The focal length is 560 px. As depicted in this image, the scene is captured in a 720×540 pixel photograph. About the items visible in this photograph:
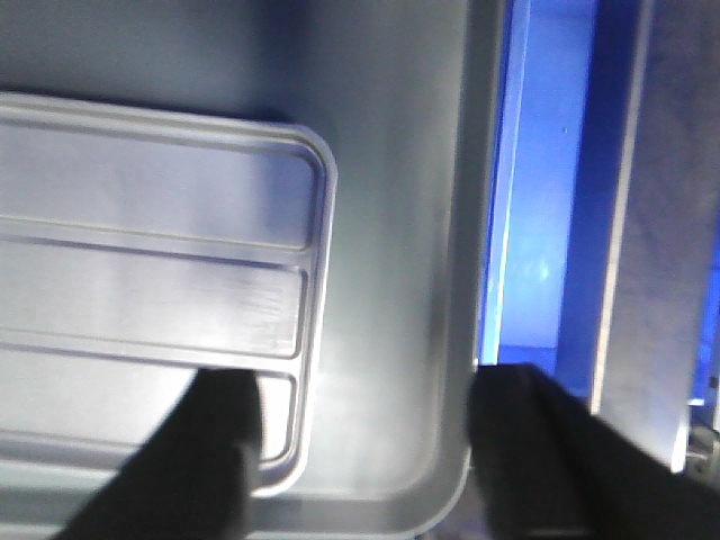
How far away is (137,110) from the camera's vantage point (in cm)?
18.0

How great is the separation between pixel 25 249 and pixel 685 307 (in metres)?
0.225

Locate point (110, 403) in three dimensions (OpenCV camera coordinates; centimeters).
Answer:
(-8.3, 5.1, 18.7)

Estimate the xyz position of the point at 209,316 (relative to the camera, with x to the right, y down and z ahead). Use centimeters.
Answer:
(-5.0, 2.2, 18.4)

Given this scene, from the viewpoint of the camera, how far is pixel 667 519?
0.062m

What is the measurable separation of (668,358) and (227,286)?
0.509 feet

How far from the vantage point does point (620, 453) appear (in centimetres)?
7.7

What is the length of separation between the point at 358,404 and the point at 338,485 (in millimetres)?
31

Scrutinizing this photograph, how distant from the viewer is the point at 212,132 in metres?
0.183

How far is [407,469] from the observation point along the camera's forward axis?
0.701 ft

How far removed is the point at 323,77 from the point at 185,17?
51mm

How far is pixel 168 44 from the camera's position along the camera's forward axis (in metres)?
0.190

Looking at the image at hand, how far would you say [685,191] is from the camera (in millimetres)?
193

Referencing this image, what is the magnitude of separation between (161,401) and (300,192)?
8.4 cm

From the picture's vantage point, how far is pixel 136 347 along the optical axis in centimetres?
18.4

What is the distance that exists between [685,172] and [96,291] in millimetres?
203

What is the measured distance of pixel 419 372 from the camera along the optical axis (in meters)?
0.210

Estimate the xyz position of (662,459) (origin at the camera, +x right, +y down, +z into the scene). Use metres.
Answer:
(0.107, 0.074, 0.198)
